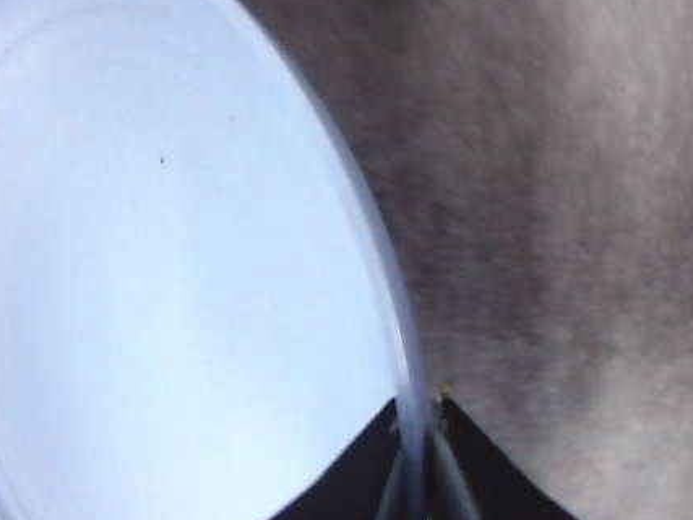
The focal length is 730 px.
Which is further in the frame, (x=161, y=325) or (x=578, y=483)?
(x=161, y=325)

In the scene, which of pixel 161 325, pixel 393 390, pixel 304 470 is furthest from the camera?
pixel 161 325

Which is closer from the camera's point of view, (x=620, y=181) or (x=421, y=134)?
(x=620, y=181)

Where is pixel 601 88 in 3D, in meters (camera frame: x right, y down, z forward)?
(0.053, -0.036, 0.151)

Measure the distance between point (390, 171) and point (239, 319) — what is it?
0.050m

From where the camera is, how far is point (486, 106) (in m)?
0.165

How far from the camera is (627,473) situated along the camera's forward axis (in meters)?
0.151

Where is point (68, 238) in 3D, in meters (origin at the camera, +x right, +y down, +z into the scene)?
(-0.071, -0.006, 0.197)

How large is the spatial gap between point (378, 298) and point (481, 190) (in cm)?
6.1

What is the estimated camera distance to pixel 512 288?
0.163 meters

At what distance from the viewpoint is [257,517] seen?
0.170 metres

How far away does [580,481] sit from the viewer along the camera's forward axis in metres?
0.157

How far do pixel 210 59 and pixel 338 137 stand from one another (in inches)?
1.84

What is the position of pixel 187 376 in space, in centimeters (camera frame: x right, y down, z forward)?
(-3.8, 2.8, 18.1)

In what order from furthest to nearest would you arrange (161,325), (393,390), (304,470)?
1. (161,325)
2. (304,470)
3. (393,390)

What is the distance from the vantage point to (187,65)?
157 mm

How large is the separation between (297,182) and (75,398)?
101 millimetres

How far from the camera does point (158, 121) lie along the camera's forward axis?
16.8 cm

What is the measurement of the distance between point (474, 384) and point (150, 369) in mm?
81

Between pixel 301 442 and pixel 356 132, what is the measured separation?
0.076 metres

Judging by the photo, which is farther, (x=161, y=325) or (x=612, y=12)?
(x=161, y=325)

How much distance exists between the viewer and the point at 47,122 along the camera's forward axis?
18.9cm

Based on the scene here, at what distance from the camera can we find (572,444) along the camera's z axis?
0.157 m
